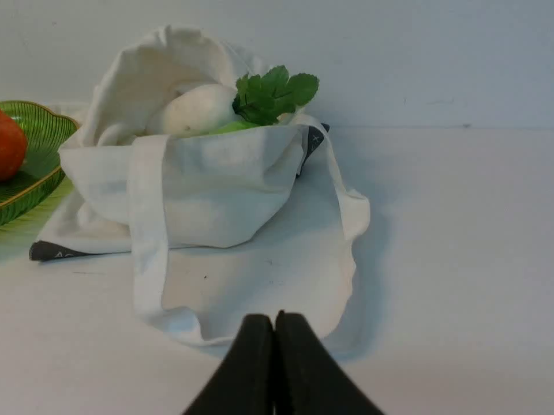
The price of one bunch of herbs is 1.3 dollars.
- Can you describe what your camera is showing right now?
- A white bag with leafy greens poking out of it lies on a white surface, beside a green dish holding a red-orange item, with your dark gripper at the bottom.
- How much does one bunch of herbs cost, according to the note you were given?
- One bunch of herbs costs 1.3 dollars.
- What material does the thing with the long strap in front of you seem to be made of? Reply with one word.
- Fabric
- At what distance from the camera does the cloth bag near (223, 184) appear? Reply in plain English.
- The estimated depth of the cloth bag near (223, 184) from the camera is 370 millimetres.
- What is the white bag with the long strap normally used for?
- Carrying groceries or other items
